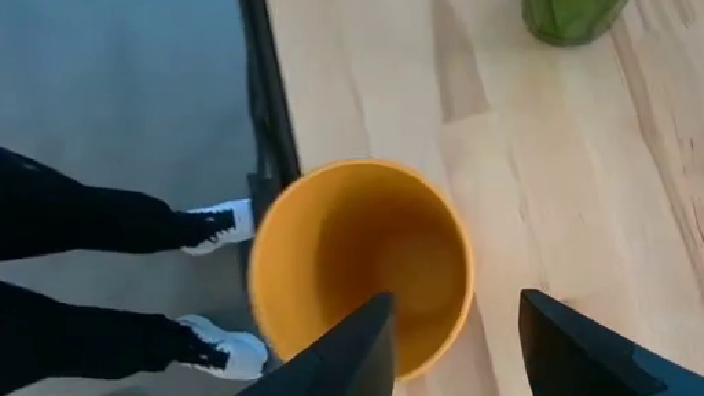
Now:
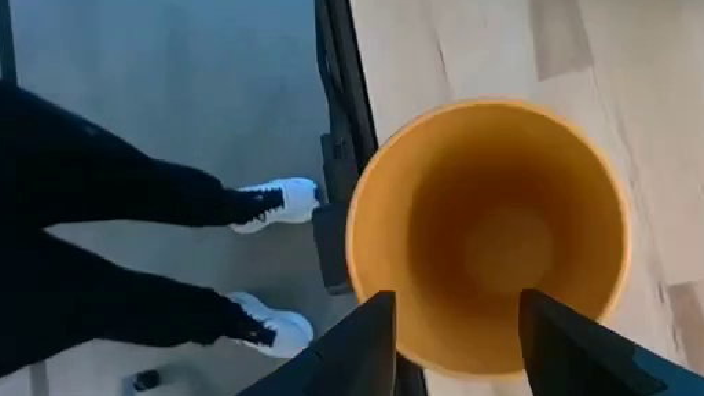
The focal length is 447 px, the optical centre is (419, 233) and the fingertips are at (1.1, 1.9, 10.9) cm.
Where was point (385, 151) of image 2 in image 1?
[284, 198]
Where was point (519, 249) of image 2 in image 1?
[425, 273]
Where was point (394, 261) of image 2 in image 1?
[301, 292]
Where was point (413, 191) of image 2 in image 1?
[317, 229]
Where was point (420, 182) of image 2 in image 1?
[323, 221]
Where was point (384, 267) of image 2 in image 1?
[290, 298]
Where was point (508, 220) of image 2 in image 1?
[415, 248]
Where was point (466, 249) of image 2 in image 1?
[379, 274]
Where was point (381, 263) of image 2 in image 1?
[287, 295]
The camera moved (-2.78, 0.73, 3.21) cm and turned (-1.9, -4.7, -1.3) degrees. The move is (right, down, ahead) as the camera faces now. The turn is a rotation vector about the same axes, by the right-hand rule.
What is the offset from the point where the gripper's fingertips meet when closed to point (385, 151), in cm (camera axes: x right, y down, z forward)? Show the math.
Same point in image 1: (284, 198)
Lens distortion: small
With the camera's turn undone = (284, 198) rotated by (1.9, 4.7, 1.3) degrees = (324, 181)
Disparity in x = 324 - 385 = -61 px
Pixels from centre = 324 - 419 = -95 px
Depth = (focal length * move right - pixels from centre * move ahead) / disparity = (447 * (-2.78) - (-95) * 3.21) / (-61) = (-1242.66 - (-304.95)) / (-61) = -937.71 / (-61) = 15.4 cm
Right of the camera = (x - centre x) * depth / focal length = (385 - 419) * 15.4 / 447 = -1.2 cm
Down from the camera = (y - centre y) * depth / focal length = (151 - 233) * 15.4 / 447 = -2.8 cm
From the fingertips = (right, down, depth) - fingertips = (-1.2, -2.8, 15.4) - (1.1, 1.9, 10.9) = (-2.3, -4.7, 4.5) cm
Would the fingertips close on that exact spot? no
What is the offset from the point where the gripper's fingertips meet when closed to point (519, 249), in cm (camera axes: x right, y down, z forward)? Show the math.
Same point in image 1: (425, 273)
Lens distortion: small
With the camera's turn undone = (425, 273) rotated by (1.9, 4.7, 1.3) degrees = (461, 259)
Disparity in x = 461 - 519 = -58 px
Pixels from centre = 461 - 419 = 42 px
Depth = (focal length * move right - pixels from centre * move ahead) / disparity = (447 * (-2.78) - 42 * 3.21) / (-58) = (-1242.66 - 134.82) / (-58) = -1377.48 / (-58) = 23.7 cm
Right of the camera = (x - centre x) * depth / focal length = (519 - 419) * 23.7 / 447 = 5.3 cm
Down from the camera = (y - centre y) * depth / focal length = (249 - 233) * 23.7 / 447 = 0.8 cm
From the fingertips = (right, down, depth) - fingertips = (5.3, 0.8, 23.7) - (1.1, 1.9, 10.9) = (4.2, -1.1, 12.8) cm
Would the fingertips close on that exact spot? no
